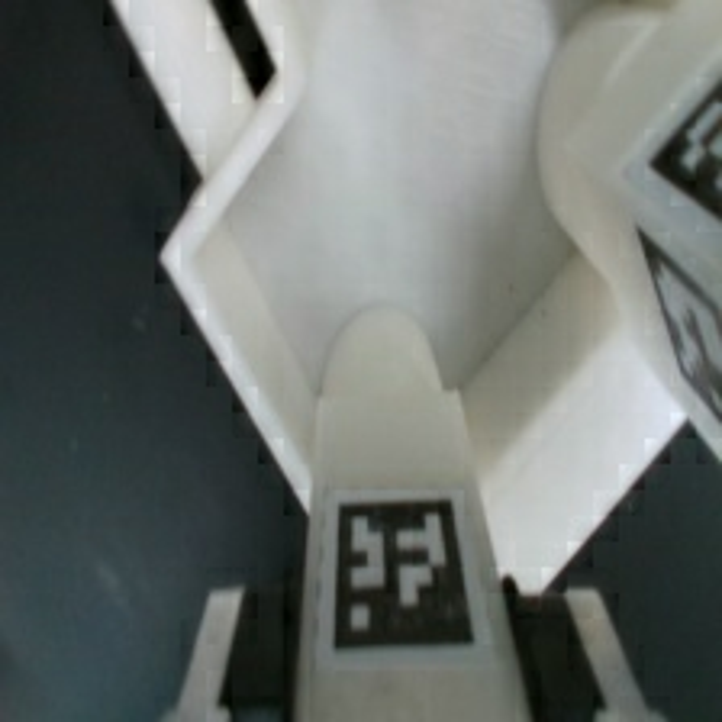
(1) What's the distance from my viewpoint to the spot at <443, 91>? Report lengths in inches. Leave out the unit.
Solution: 4.9
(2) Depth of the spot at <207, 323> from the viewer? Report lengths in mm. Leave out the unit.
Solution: 104
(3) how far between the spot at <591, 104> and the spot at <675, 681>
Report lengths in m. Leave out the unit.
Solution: 0.132
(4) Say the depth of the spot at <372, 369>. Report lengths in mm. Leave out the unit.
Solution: 127
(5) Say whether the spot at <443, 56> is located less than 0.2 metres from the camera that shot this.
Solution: Yep.
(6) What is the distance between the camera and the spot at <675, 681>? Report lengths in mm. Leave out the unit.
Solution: 177
